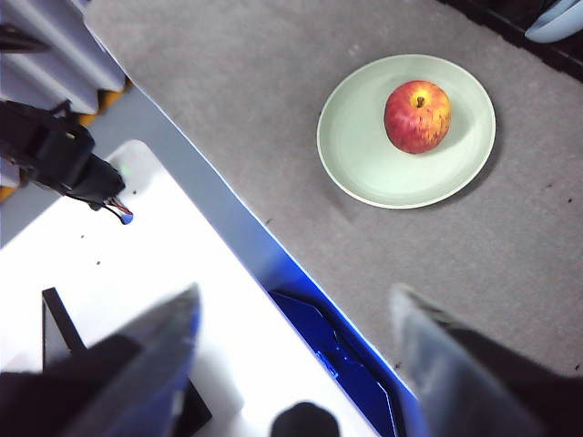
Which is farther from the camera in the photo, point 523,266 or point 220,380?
point 220,380

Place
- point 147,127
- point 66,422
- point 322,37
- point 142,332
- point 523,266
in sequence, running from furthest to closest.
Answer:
1. point 147,127
2. point 322,37
3. point 523,266
4. point 142,332
5. point 66,422

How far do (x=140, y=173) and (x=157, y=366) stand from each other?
51.9cm

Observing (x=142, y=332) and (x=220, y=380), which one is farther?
(x=220, y=380)

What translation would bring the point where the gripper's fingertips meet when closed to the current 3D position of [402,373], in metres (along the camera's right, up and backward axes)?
(0.104, -0.132, -0.281)

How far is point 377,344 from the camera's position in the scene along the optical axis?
429 millimetres

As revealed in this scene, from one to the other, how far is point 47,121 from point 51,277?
0.746 feet

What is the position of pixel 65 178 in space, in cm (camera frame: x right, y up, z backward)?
(-25.4, 4.2, -44.9)

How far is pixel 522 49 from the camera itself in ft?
1.628

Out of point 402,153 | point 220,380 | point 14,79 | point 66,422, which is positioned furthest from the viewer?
point 14,79

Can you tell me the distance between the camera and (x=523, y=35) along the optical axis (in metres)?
0.480

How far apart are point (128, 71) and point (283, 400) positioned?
1.738 ft

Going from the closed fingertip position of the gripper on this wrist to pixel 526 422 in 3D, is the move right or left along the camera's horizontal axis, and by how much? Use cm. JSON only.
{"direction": "right", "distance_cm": 3.9}

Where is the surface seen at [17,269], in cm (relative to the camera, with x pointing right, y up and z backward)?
(-38.6, -7.1, -56.7)

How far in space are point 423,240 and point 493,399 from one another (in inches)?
15.22

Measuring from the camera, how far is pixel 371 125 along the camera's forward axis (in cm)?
51.2

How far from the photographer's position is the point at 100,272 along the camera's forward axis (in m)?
0.532

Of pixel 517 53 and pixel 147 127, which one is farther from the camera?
pixel 147 127

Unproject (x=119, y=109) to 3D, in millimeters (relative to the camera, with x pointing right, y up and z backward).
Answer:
(-706, 425, -1628)

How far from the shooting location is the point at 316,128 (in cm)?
53.1

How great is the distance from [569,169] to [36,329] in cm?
66.0

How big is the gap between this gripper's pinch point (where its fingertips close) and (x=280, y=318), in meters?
0.340

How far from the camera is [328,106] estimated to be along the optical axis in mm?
510

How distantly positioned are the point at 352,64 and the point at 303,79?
0.069 metres

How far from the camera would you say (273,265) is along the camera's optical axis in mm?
1259

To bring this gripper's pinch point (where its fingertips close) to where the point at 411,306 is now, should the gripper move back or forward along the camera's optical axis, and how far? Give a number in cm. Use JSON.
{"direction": "back", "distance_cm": 1.9}

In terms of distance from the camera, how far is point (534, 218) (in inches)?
17.03
